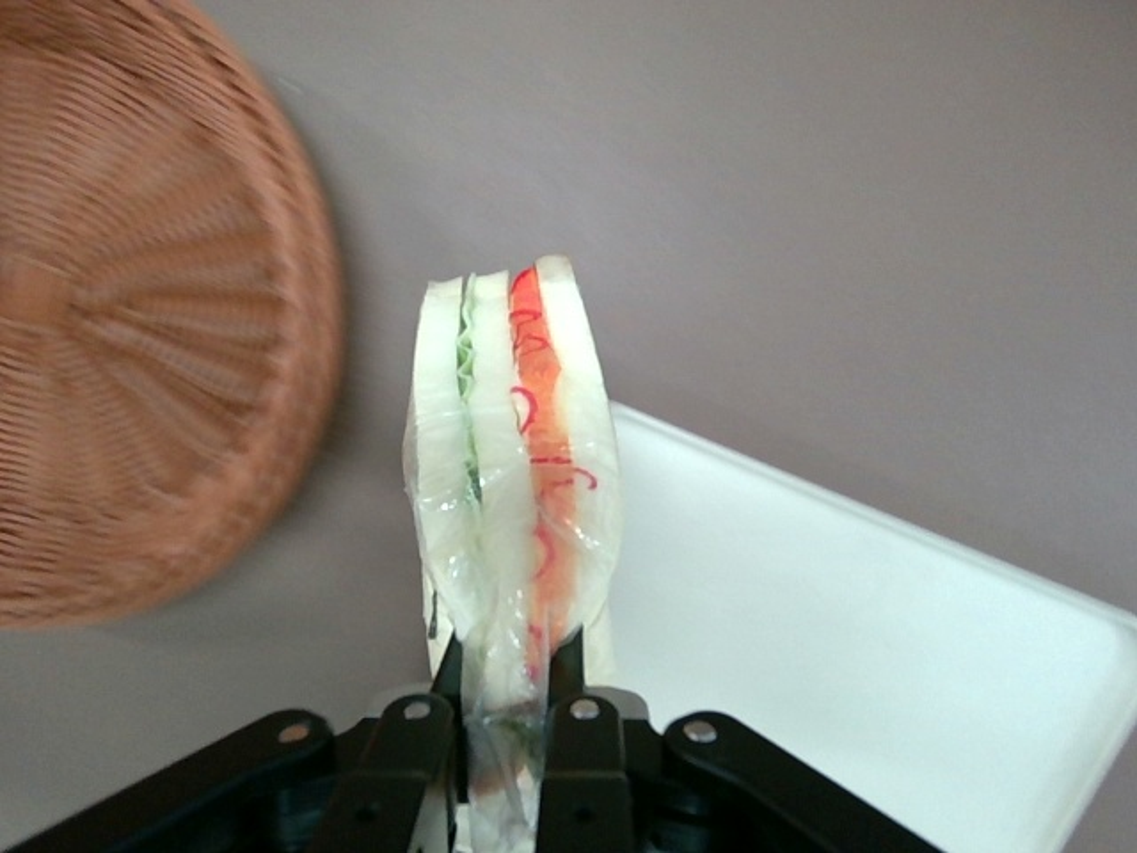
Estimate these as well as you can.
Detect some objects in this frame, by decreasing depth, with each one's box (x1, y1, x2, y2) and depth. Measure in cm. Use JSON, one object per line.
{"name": "white rectangular tray", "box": [611, 407, 1137, 853], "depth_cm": 40.0}
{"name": "brown wicker basket", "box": [0, 0, 341, 627], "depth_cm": 32.7}

